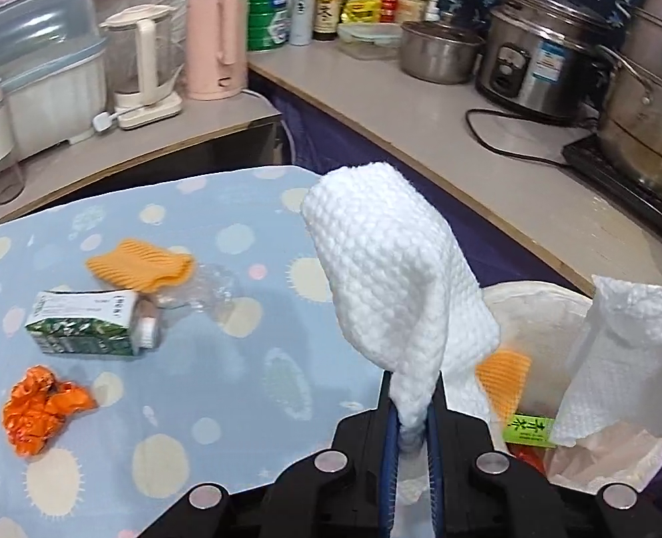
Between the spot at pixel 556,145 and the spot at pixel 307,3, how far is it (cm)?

68.7 cm

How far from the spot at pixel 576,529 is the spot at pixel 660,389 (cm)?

14.9 cm

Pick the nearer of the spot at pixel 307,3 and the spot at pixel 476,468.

the spot at pixel 476,468

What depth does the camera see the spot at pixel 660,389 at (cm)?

14.7 cm

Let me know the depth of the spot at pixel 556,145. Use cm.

64.6 cm

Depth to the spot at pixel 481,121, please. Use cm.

67.7 cm

